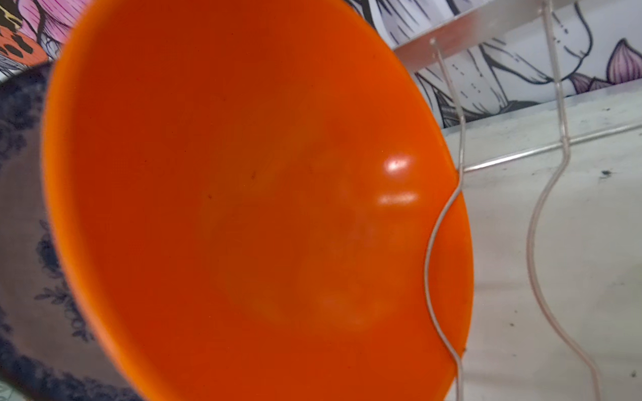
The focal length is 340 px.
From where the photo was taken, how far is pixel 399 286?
0.109 m

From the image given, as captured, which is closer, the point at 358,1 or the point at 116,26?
the point at 116,26

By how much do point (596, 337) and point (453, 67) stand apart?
15.0 cm

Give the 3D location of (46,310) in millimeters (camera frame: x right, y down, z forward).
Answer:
(-86, 34, 116)

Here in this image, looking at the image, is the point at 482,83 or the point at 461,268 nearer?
the point at 461,268

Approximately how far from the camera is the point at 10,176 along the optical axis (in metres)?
0.115

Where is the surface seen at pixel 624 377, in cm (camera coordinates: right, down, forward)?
(10.6, 5.7, 10.0)

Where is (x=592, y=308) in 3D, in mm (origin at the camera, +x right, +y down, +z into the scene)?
(105, 39, 116)

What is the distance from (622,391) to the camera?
0.098 metres

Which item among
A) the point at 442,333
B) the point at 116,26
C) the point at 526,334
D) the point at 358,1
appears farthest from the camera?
the point at 358,1

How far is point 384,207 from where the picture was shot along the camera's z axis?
0.385ft

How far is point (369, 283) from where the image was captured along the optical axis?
4.24 inches

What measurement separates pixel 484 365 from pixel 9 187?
17.5cm

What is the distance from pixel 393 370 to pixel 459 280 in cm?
3.9

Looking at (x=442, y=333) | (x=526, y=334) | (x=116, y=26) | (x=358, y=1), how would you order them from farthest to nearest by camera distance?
1. (x=358, y=1)
2. (x=526, y=334)
3. (x=442, y=333)
4. (x=116, y=26)

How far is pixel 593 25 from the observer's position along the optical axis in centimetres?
15.8

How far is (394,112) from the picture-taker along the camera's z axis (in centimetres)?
11.6

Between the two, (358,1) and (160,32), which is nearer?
(160,32)

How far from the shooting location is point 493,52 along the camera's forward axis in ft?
0.604

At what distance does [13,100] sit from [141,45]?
67 millimetres

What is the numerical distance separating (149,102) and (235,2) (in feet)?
0.097

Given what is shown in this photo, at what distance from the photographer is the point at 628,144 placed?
138 millimetres

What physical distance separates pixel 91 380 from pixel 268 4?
0.107 m
